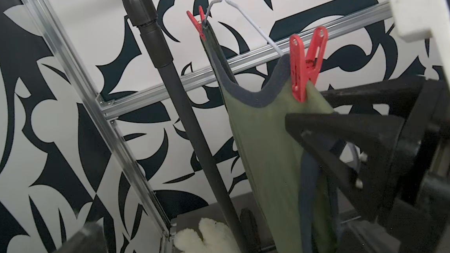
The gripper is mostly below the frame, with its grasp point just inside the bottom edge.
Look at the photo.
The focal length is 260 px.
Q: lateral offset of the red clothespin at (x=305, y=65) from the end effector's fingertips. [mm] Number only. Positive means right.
+66

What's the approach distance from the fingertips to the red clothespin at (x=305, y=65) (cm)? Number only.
12.0

